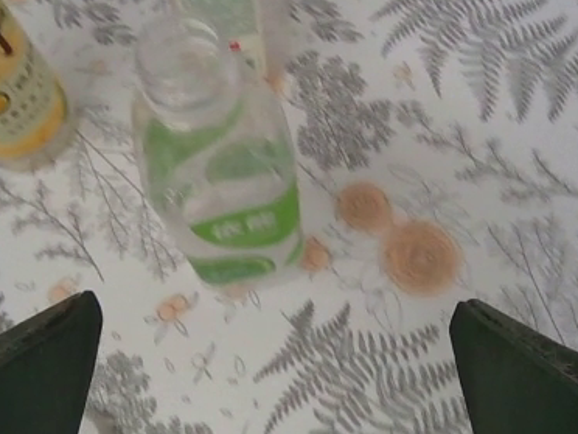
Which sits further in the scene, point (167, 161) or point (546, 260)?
point (546, 260)

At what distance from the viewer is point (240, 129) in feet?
0.704

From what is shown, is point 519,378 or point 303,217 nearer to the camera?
point 519,378

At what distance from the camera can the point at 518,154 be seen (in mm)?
340

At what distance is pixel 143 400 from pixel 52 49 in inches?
9.31

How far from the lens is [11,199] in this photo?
1.158 feet

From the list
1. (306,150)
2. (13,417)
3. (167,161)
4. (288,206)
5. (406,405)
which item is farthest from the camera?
(306,150)

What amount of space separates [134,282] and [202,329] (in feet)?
0.153

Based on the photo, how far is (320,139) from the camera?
35.3cm

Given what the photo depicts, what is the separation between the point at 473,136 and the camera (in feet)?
1.138

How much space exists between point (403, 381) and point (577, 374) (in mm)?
207

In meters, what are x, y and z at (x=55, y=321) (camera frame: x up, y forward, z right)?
(-0.021, 0.123, -0.048)

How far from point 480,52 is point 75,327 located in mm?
313

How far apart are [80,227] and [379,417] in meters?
0.191

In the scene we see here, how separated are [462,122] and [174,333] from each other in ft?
0.651

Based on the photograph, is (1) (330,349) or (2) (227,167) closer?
(2) (227,167)

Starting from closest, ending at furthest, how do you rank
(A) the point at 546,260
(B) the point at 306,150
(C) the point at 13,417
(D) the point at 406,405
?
(C) the point at 13,417 → (D) the point at 406,405 → (A) the point at 546,260 → (B) the point at 306,150

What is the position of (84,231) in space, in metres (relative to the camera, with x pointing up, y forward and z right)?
(-0.008, 0.341, -0.115)

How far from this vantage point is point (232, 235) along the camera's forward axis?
24.5cm

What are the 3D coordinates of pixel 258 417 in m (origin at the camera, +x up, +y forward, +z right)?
(-0.097, 0.293, -0.015)

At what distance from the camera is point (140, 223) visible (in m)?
0.340

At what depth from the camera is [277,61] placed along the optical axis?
359 millimetres

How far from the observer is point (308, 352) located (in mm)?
304
